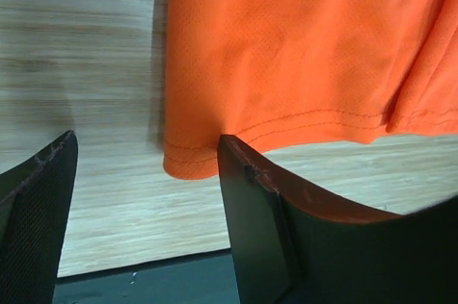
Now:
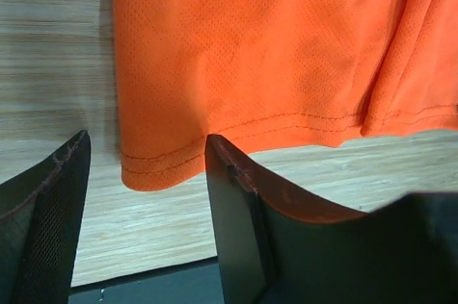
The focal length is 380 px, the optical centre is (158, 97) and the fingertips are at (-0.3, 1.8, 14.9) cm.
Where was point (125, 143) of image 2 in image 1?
[170, 133]
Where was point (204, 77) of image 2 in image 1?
[247, 72]
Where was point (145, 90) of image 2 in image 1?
[193, 83]
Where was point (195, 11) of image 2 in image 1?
[243, 8]
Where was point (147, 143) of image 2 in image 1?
[191, 134]
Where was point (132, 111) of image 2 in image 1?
[178, 102]
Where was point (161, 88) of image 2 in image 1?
[206, 82]
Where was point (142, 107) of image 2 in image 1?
[189, 99]
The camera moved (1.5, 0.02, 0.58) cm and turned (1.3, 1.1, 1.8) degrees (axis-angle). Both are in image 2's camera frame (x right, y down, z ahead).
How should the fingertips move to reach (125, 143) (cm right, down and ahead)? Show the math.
Match in image 1: (170, 133)
Lens distortion: small
Without the rotation = (170, 133) rotated by (-1.3, -1.1, -1.8) degrees = (164, 141)
Shift in x = 164 - 125 = 39 px
Pixels from centre = 164 - 158 = 6 px
Depth = (focal length × move right - pixels from centre × move ahead) / shift = (380 × 1.5 - 6 × 0.58) / 39 = (570 - 3.48) / 39 = 566.52 / 39 = 14.5 cm
Right of the camera = (x - centre x) × depth / focal length = (125 - 158) × 14.5 / 380 = -1.3 cm
Down from the camera = (y - centre y) × depth / focal length = (143 - 97) × 14.5 / 380 = 1.8 cm
From the fingertips = (right, down, depth) - fingertips = (-1.3, 1.8, 14.5) - (-0.3, 1.8, 14.9) = (-1.0, 0.0, -0.4) cm
Would closing now pinch that exact spot? yes
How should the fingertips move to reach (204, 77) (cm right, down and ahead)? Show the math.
Match in image 1: (247, 72)
Lens distortion: small
Without the rotation = (247, 72) rotated by (-1.3, -1.1, -1.8) degrees = (239, 78)
Shift in x = 239 - 204 = 35 px
Pixels from centre = 239 - 158 = 81 px
Depth = (focal length × move right - pixels from centre × move ahead) / shift = (380 × 1.5 - 81 × 0.58) / 35 = (570 - 46.98) / 35 = 523.02 / 35 = 14.9 cm
Right of the camera = (x - centre x) × depth / focal length = (204 - 158) × 14.9 / 380 = 1.8 cm
Down from the camera = (y - centre y) × depth / focal length = (77 - 97) × 14.9 / 380 = -0.8 cm
From the fingertips = (right, down, depth) - fingertips = (1.8, -0.8, 14.9) - (-0.3, 1.8, 14.9) = (2.1, -2.6, 0.0) cm
Would closing now pinch that exact spot? no
